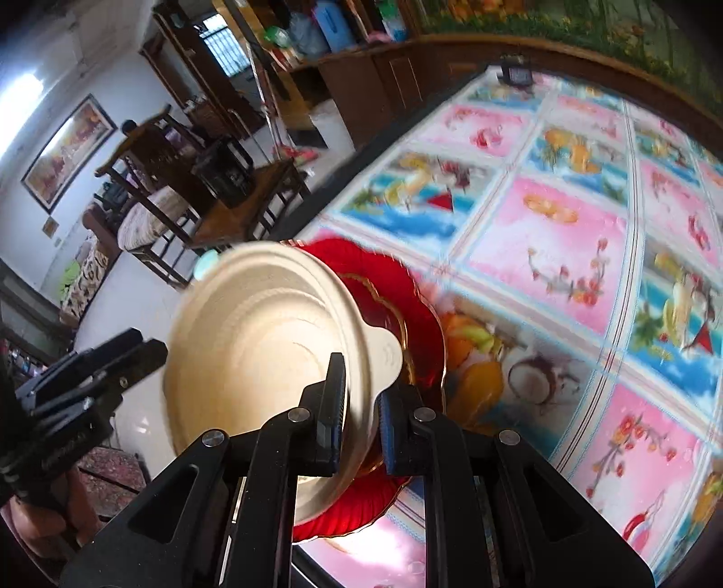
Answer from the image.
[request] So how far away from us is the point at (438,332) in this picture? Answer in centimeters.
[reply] Somewhere near 13.4 centimeters.
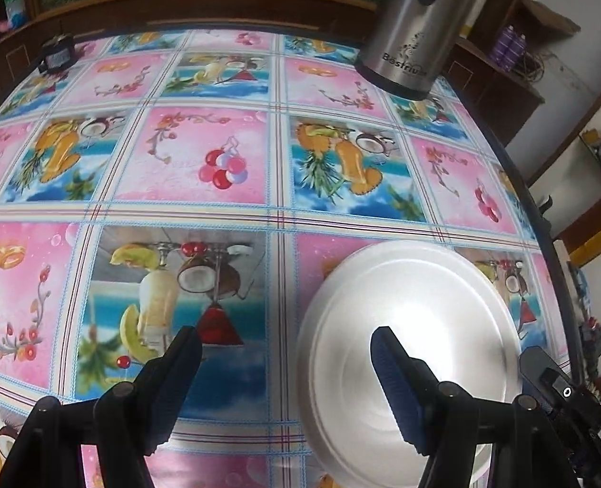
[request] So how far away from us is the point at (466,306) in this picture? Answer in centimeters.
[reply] Somewhere near 16.8 centimeters.
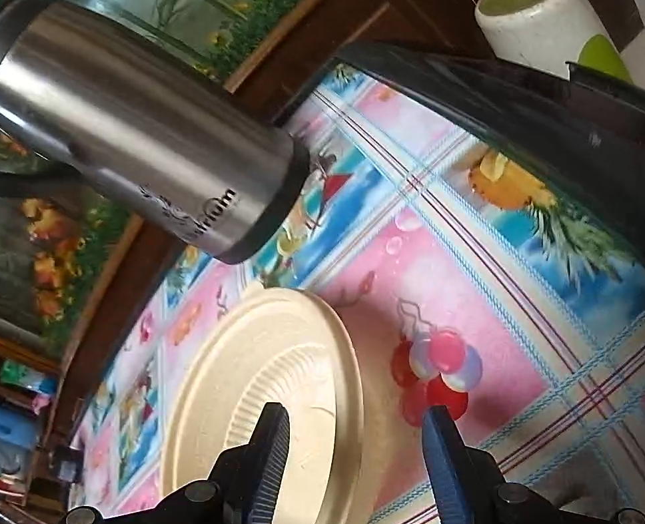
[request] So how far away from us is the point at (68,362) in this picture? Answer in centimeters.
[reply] Somewhere near 128.8 centimeters.
